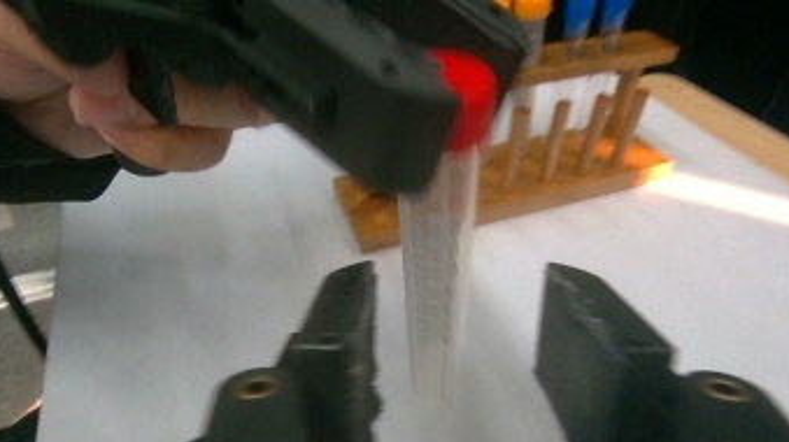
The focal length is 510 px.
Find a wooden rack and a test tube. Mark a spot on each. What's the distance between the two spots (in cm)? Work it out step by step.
Wooden rack: pixel (562, 168), depth ~ 36.0 cm
Test tube: pixel (438, 208), depth ~ 10.3 cm
Offset across the image ~ 12.1 cm
Depth offset = 36.0 - 10.3 = 25.7 cm
Distance = sqrt(offset across the image**2 + depth offset**2) = sqrt(12.1**2 + 25.7**2) = 28.4 cm
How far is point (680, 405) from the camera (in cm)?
6.7
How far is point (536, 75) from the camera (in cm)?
31.4
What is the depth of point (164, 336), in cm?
27.2
